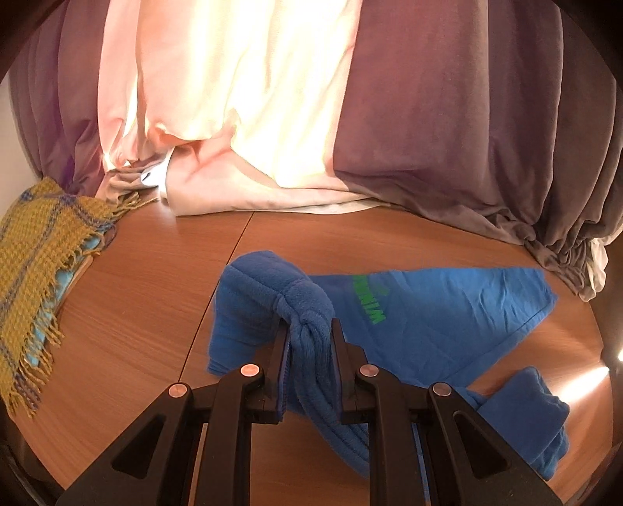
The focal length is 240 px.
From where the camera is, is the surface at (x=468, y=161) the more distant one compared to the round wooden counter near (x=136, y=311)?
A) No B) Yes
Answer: B
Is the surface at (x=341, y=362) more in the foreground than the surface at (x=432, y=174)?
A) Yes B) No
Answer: A
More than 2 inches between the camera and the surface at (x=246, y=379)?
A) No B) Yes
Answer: B
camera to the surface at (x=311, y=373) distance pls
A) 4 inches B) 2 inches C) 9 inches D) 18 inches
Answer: A
